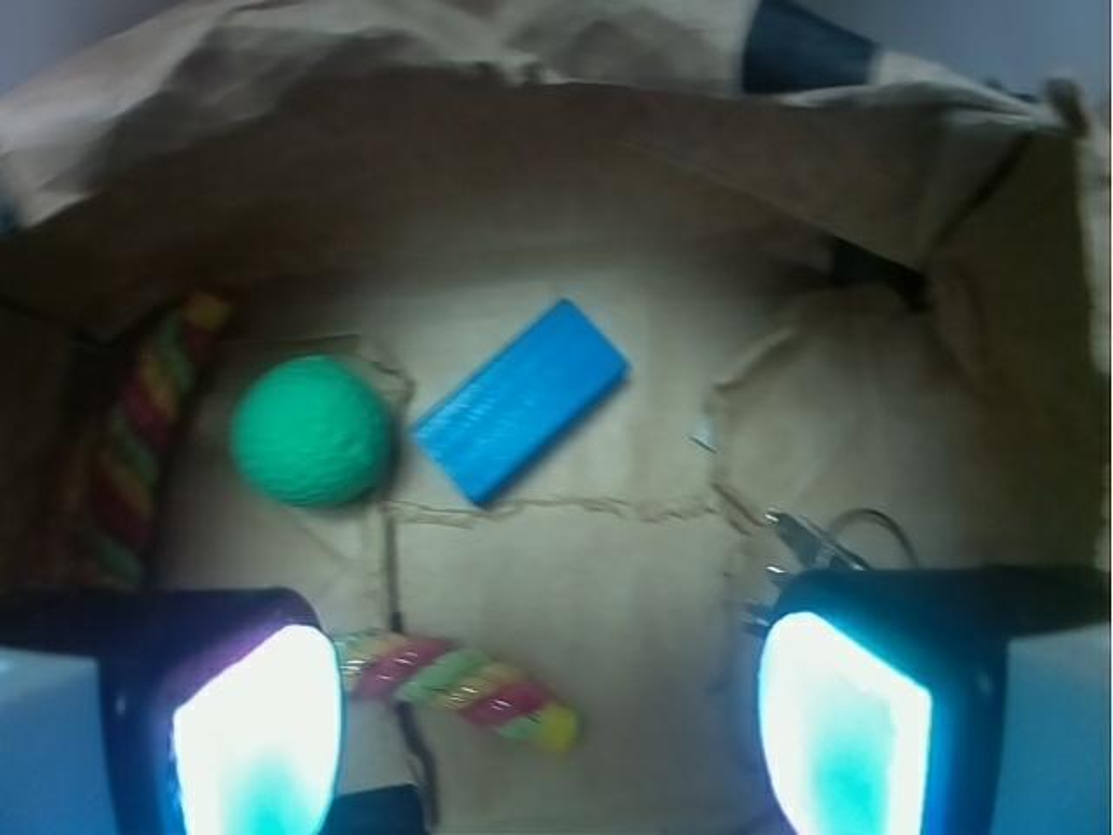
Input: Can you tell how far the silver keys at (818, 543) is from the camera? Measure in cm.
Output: Around 17.4 centimeters.
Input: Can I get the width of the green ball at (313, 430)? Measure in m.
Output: Around 0.043 meters.
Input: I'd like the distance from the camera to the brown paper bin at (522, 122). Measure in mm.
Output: Around 139 millimeters.
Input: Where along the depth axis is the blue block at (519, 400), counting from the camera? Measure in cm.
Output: Around 16.9 centimeters.
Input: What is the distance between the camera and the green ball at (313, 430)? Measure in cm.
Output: Around 14.3 centimeters.
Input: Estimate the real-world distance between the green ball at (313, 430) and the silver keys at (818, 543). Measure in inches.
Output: Around 5.9 inches.
